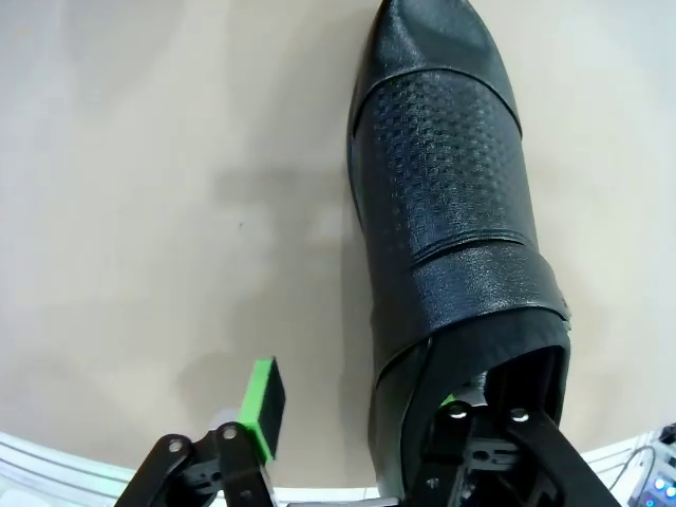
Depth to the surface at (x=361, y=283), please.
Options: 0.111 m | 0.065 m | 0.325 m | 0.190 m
0.190 m
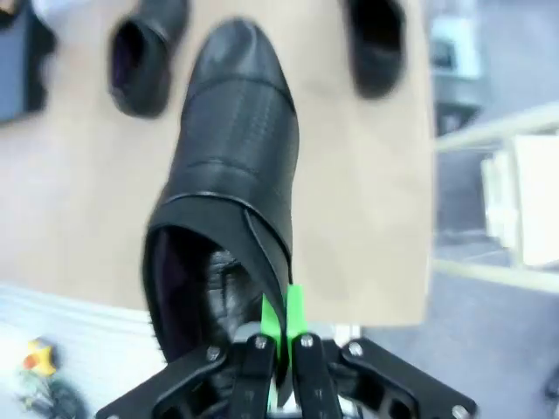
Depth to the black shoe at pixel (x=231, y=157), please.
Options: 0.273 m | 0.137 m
0.137 m
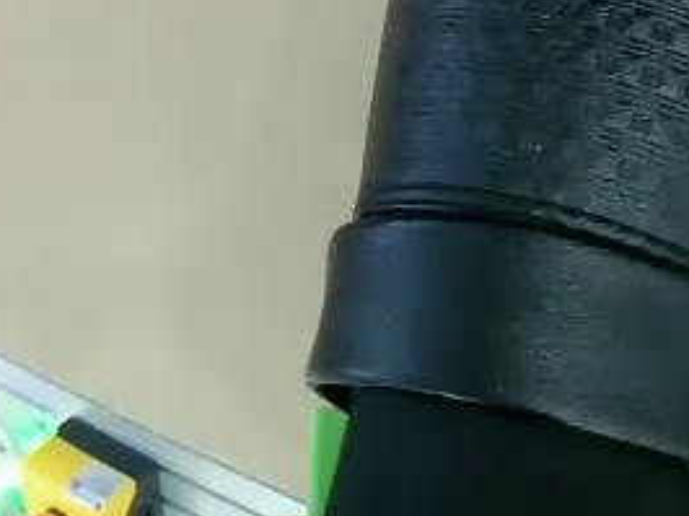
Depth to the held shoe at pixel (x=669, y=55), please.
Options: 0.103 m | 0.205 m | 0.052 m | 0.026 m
0.103 m
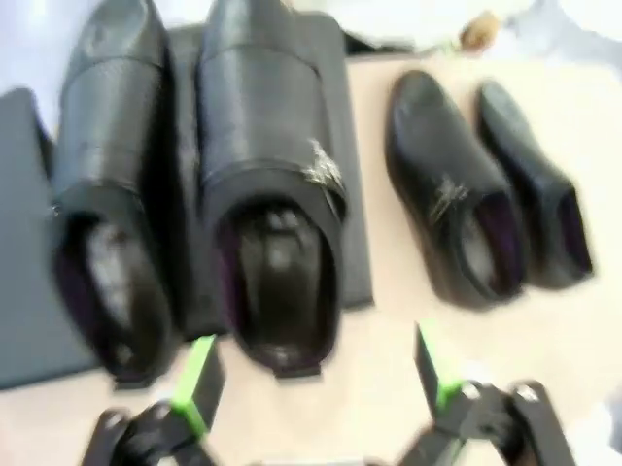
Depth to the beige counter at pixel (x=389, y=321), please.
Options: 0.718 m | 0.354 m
0.354 m
